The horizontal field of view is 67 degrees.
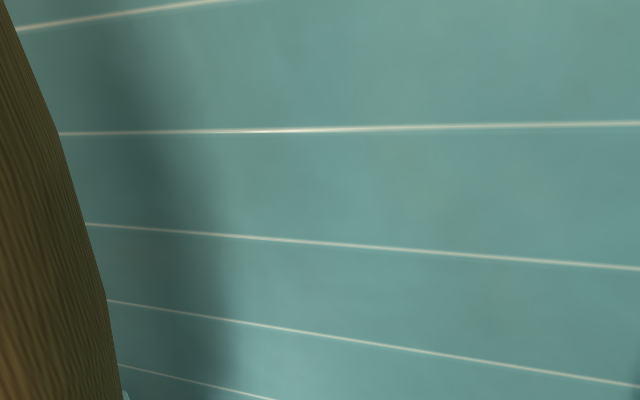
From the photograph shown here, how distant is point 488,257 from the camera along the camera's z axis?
2.584ft

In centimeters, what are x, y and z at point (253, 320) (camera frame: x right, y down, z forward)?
(-14.7, 26.6, 105.7)

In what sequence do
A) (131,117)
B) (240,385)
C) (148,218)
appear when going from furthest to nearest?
(240,385) > (148,218) > (131,117)

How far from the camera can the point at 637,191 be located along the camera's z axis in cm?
66.4

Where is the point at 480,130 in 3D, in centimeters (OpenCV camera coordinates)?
(23.8, -10.3, 71.0)

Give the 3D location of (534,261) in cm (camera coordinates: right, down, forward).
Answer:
(34.0, 9.8, 76.1)

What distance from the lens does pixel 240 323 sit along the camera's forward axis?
3.534 ft

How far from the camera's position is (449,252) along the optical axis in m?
0.811

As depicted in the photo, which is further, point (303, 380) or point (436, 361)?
point (303, 380)

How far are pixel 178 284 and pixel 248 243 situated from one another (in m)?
0.247

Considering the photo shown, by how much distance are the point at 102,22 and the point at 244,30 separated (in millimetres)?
299

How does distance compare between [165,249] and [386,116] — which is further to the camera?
[165,249]

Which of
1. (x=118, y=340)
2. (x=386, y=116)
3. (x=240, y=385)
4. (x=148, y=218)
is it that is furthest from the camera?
(x=118, y=340)

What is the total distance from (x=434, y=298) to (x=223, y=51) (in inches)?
22.35

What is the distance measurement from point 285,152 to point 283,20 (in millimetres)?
221

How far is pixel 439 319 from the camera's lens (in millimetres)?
873

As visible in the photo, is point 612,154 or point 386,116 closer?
point 612,154

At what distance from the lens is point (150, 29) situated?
853mm

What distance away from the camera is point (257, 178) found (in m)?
0.898

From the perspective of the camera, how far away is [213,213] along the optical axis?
974 millimetres

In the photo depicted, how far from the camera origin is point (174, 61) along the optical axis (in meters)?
0.862

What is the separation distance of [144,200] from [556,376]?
868mm

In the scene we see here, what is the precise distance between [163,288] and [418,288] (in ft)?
1.996
